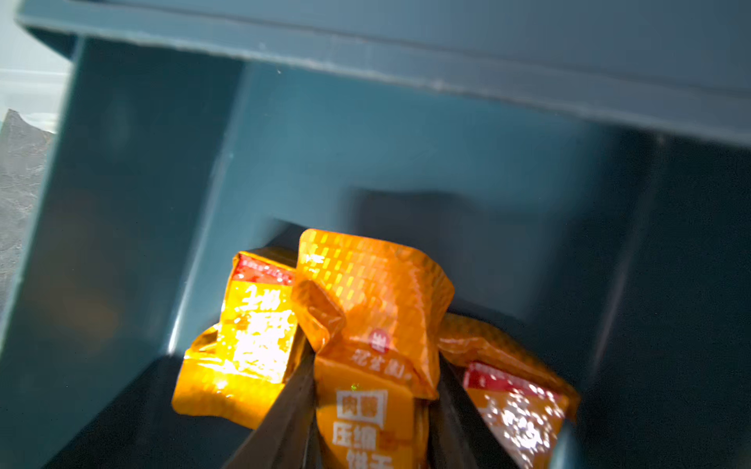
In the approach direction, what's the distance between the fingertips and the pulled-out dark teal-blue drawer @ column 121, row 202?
About 3 centimeters, forward only.
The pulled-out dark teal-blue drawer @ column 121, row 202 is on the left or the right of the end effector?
Left.
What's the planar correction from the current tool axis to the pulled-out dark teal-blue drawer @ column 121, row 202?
You'd move 9 centimeters left and 5 centimeters up.
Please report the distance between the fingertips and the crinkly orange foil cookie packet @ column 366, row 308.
3 centimeters away.
